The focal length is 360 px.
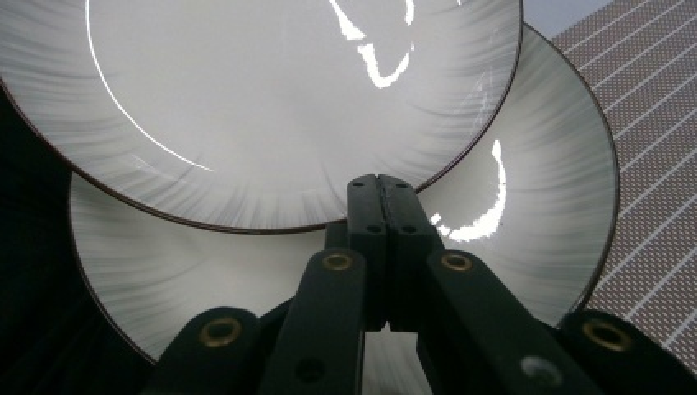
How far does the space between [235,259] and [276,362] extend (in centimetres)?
8.3

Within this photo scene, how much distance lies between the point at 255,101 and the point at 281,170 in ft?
0.113

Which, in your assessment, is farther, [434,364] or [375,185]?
[375,185]

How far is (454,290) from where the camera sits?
0.063 metres

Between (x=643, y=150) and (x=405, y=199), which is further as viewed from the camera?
(x=643, y=150)

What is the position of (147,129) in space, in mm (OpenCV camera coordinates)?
(-73, -25, 129)

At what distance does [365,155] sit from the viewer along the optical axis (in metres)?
0.144

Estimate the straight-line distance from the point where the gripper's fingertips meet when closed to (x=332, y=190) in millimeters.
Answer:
31

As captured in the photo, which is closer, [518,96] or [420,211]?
[420,211]

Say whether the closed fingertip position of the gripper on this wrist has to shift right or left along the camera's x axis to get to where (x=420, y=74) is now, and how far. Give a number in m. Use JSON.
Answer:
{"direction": "right", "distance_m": 0.022}

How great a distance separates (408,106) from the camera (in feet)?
0.488

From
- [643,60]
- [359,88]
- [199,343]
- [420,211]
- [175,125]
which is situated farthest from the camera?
[643,60]

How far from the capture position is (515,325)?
0.055 meters

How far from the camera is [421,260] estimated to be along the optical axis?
0.076 metres

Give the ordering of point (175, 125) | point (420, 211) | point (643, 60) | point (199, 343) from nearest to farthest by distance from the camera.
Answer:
1. point (199, 343)
2. point (420, 211)
3. point (175, 125)
4. point (643, 60)

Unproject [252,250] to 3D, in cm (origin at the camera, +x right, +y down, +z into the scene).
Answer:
(-3.4, 1.9, 12.8)

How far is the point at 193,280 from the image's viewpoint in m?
0.118

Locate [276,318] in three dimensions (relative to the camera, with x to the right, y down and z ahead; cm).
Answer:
(-1.3, 2.2, 6.6)

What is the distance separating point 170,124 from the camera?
0.441ft

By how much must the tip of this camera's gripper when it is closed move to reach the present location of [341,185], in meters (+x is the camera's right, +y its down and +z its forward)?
(-0.011, -0.011, 0.026)

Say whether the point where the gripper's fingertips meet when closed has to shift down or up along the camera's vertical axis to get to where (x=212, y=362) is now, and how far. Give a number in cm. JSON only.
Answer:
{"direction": "down", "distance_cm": 1.7}

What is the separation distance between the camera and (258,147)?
0.144 metres

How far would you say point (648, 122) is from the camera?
0.539ft

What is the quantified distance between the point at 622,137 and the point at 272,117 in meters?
0.157

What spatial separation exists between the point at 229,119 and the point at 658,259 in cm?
17.4

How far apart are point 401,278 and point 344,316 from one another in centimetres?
2.3
